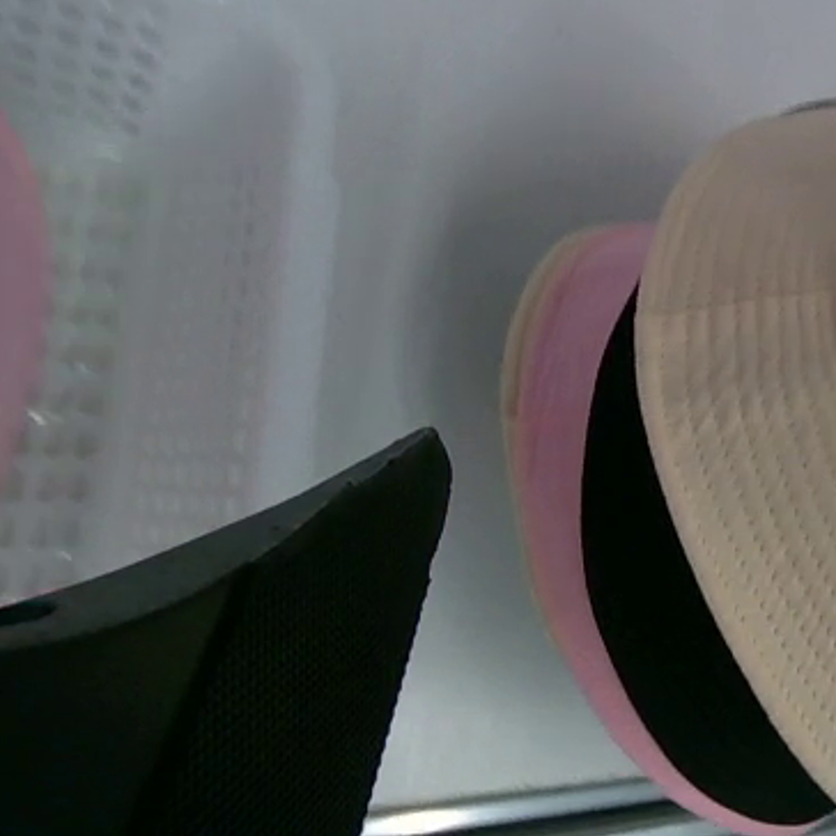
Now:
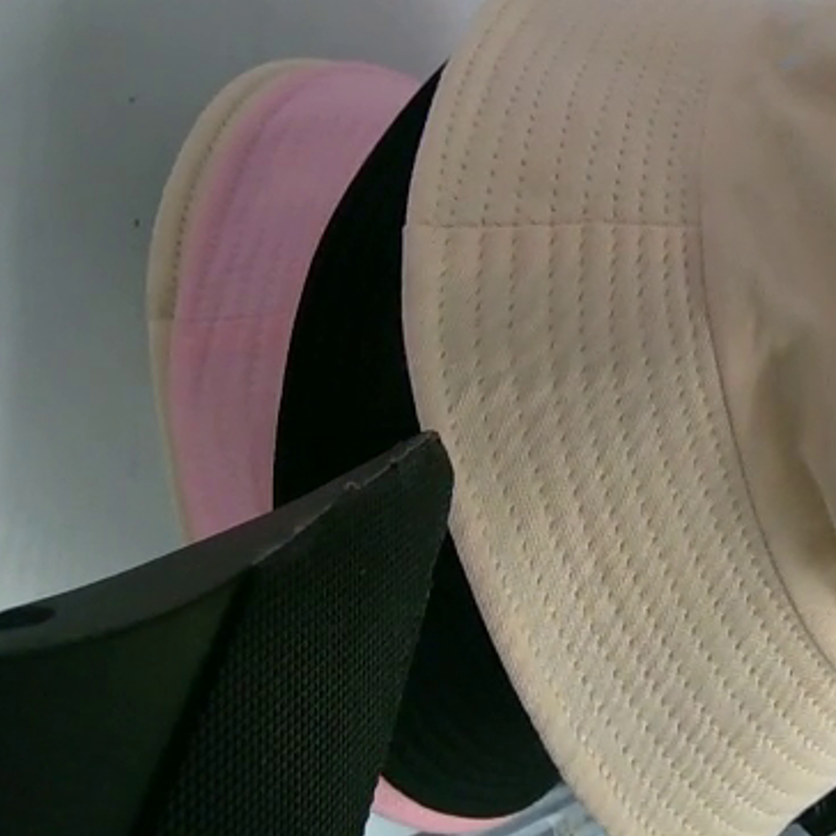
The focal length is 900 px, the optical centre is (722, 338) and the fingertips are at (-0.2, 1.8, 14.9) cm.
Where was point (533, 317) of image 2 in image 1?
[726, 369]
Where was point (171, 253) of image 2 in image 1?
[515, 370]
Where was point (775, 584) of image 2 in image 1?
out of view
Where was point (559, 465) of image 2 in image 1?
[752, 476]
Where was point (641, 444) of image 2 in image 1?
[812, 457]
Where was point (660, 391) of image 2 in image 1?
[820, 414]
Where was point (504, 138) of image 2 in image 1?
[702, 247]
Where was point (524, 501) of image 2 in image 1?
[728, 505]
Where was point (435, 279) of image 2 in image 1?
[656, 350]
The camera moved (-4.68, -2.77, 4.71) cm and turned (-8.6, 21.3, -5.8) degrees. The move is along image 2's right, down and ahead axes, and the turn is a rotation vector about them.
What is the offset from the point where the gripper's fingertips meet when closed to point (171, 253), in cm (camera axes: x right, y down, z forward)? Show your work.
Match in image 1: (515, 370)
Lens distortion: small
Without the rotation = (515, 370) rotated by (8.6, -21.3, 5.8) degrees = (110, 182)
Shift in y = 182 − 253 = -71 px
Pixels from centre = 182 − 338 = -156 px
Depth = (focal length × move down − pixels from centre × move ahead) ÷ shift = (900 × (-2.77) − (-156) × 4.71) ÷ (-71) = (-2493 − (-734.76)) ÷ (-71) = -1758.24 ÷ (-71) = 24.8 cm
Right of the camera ≈ -15.4 cm
Down from the camera ≈ -2.4 cm
Offset = (right, down, depth) − fingertips = (-15.4, -2.4, 24.8) − (-0.2, 1.8, 14.9) = (-15.2, -4.2, 9.9) cm
Would the fingertips close on that exact spot? no
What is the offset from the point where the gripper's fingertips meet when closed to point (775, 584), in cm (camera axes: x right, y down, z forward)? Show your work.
Match in image 1: out of view, so can't triangulate
Depth ≈ 19.6 cm
Right of the camera = (x − centre x) × depth ÷ focal length = (775 − 722) × 19.6 ÷ 900 = 1.2 cm
Down from the camera = (y − centre y) × depth ÷ focal length = (584 − 338) × 19.6 ÷ 900 = 5.4 cm
Offset = (right, down, depth) − fingertips = (1.2, 5.4, 19.6) − (-0.2, 1.8, 14.9) = (1.4, 3.6, 4.7) cm
Would the fingertips close on that exact spot? no
